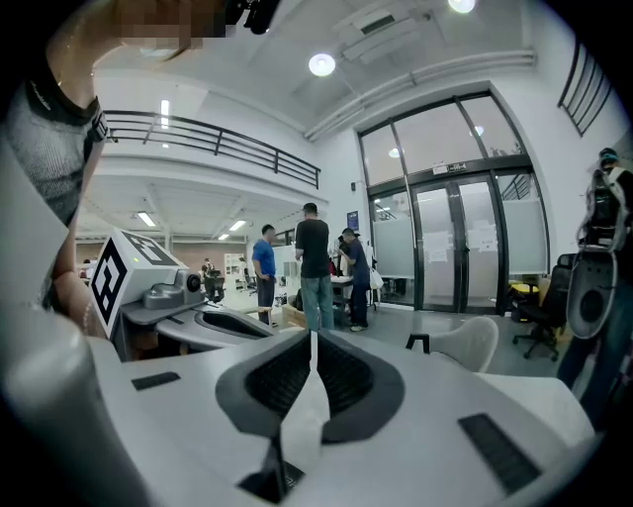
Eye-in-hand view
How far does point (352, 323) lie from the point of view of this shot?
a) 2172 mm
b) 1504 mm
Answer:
a
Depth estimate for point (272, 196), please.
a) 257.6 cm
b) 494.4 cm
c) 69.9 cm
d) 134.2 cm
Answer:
a
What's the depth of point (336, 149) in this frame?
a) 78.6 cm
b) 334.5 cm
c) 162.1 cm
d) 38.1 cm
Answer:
b
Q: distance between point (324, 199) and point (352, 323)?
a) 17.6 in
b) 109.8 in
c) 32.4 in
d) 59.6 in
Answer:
b
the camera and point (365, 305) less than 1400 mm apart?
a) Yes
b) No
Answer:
b
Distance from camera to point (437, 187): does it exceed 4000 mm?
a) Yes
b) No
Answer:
b
